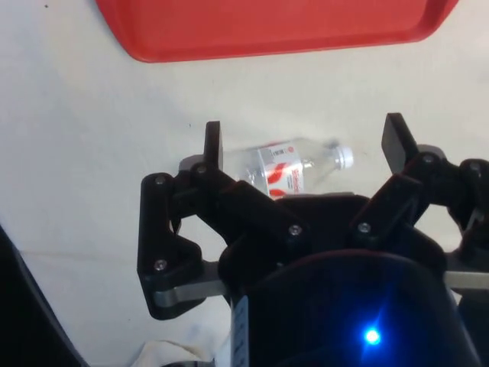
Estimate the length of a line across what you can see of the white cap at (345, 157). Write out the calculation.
True span ≈ 2.9 cm
Edge pixels: (343, 145), (347, 167)
Span in the image = √((347 - 343)² + (167 - 145)²) = 22 px
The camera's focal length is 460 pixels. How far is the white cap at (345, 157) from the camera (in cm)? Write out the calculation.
Distance = focal length · true span / span in the image = 460 · 2.9 / 22 = 60.6 cm
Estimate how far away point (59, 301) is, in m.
0.80
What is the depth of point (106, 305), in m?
0.83
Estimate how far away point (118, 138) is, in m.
0.59
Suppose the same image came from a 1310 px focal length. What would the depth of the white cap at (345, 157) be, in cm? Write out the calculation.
Distance = focal length · true span / span in the image = 1310 · 2.9 / 22 = 172.7 cm
